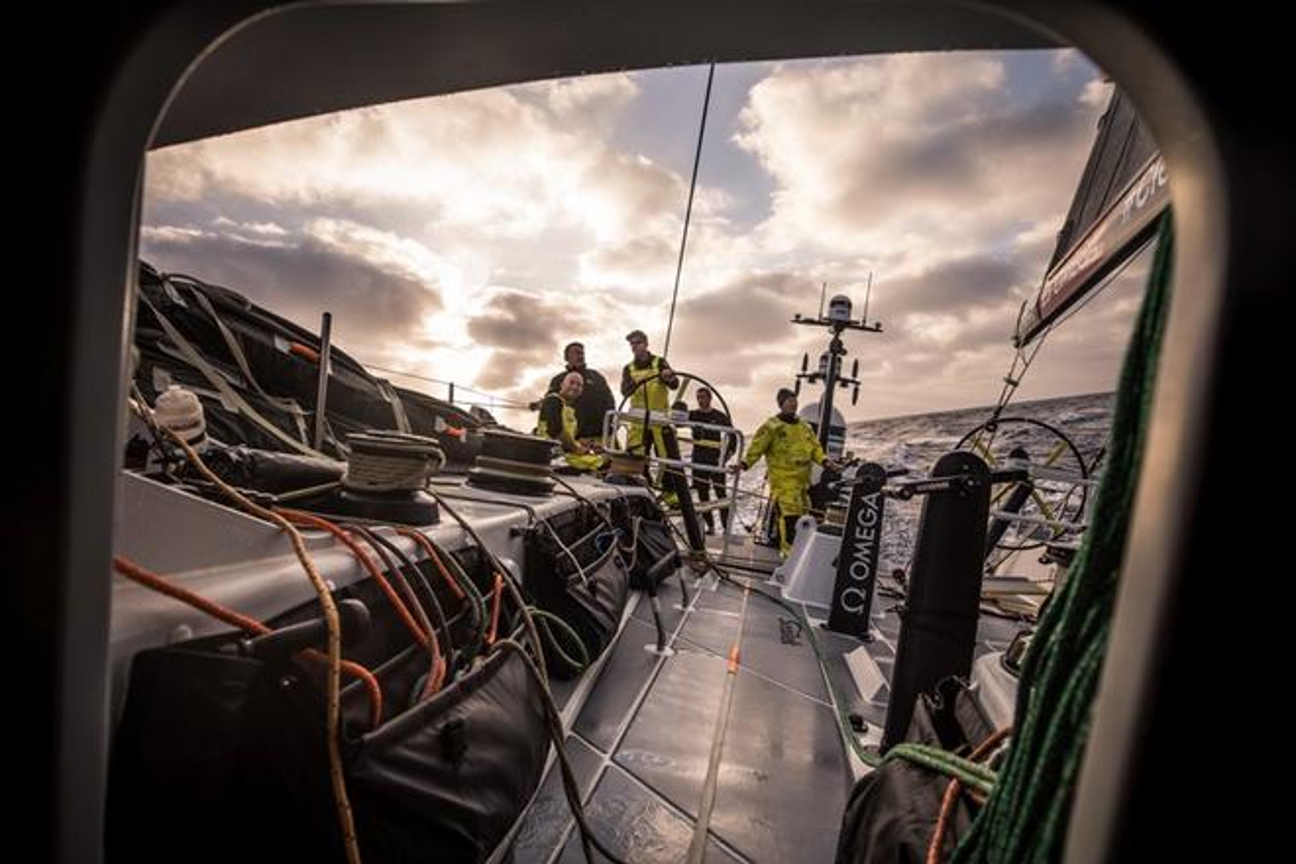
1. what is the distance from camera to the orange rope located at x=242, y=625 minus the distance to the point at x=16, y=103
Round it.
Approx. 1 ft
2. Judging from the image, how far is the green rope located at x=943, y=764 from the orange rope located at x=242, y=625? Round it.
Approx. 6 ft
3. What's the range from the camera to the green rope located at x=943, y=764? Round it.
Approx. 6 ft
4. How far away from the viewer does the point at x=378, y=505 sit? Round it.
Approx. 7 ft
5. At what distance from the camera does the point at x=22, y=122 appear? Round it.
Approx. 4 ft
